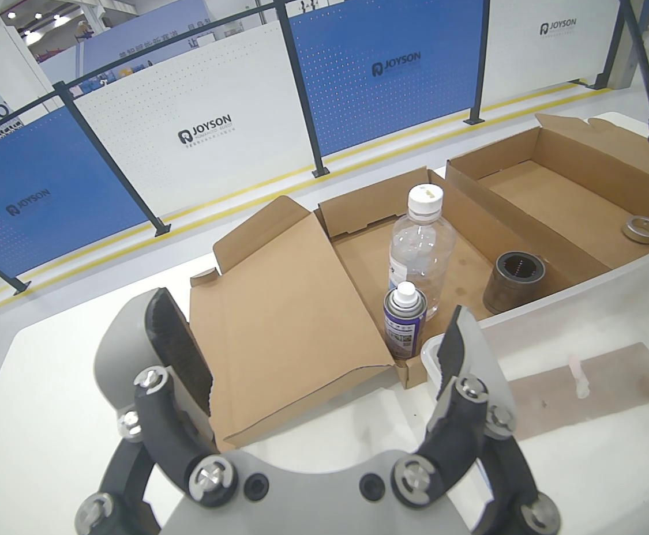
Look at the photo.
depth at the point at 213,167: 88.4 inches
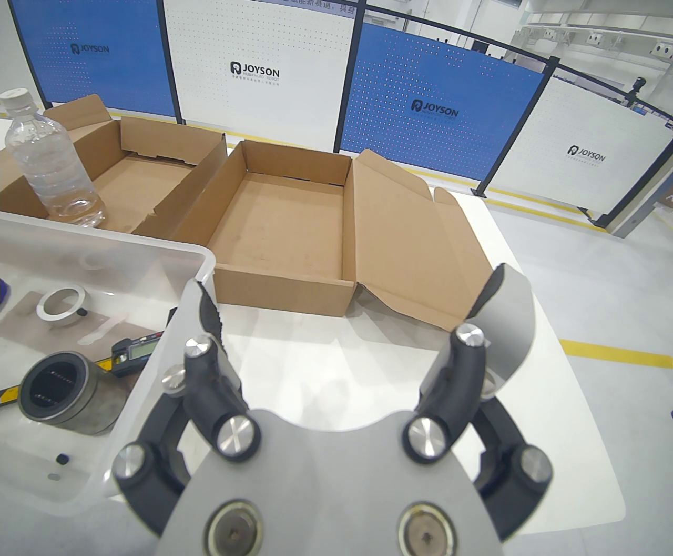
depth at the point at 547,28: 85.6 inches
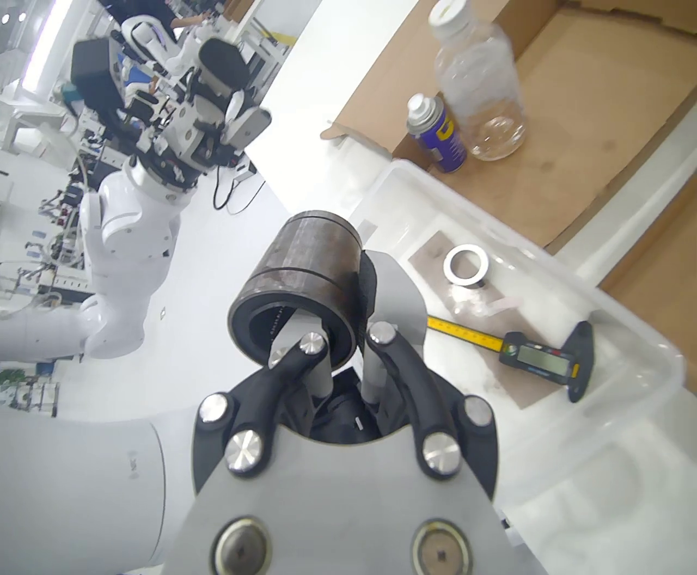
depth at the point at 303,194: 22.2 inches
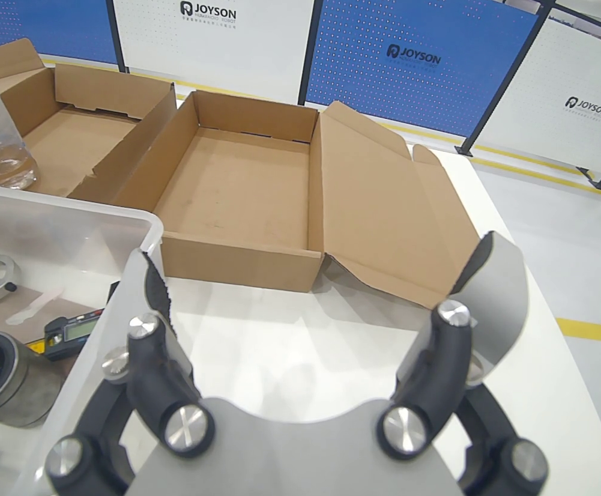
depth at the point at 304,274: 11.5 inches
